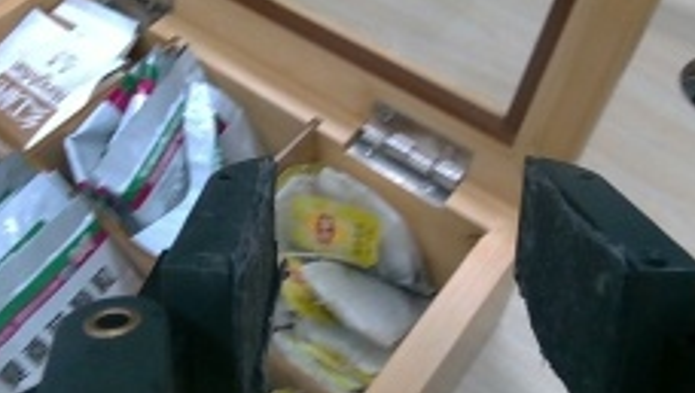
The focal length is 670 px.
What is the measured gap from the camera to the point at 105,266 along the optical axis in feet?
0.670

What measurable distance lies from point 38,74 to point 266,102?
9.5 centimetres

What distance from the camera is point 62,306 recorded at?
0.639ft

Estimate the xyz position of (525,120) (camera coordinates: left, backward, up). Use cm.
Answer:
(-5.2, -19.3, 2.2)

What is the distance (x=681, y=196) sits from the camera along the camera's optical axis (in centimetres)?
29.5

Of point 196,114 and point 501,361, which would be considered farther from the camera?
point 501,361

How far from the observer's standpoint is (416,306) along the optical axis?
9.20 inches

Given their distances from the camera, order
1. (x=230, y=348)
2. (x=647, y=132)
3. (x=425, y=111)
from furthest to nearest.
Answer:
(x=647, y=132) → (x=425, y=111) → (x=230, y=348)

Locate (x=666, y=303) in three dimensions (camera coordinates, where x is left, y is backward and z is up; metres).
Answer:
(-0.034, -0.071, -0.011)

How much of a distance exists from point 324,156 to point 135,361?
168 millimetres

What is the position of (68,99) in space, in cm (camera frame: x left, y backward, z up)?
(10.3, -24.1, 3.6)

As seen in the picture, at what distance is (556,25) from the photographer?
176 millimetres

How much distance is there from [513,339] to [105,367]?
0.724 ft

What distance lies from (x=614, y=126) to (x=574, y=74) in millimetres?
155

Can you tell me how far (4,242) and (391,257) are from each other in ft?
0.396

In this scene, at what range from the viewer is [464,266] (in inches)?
7.61

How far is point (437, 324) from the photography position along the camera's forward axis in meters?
0.183

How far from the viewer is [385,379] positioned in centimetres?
17.5

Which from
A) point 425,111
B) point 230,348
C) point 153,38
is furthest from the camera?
point 153,38

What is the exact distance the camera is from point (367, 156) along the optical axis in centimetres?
21.7

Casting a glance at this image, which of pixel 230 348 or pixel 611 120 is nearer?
pixel 230 348

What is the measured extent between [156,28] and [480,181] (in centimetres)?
13.8

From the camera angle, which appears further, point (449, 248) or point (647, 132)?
point (647, 132)
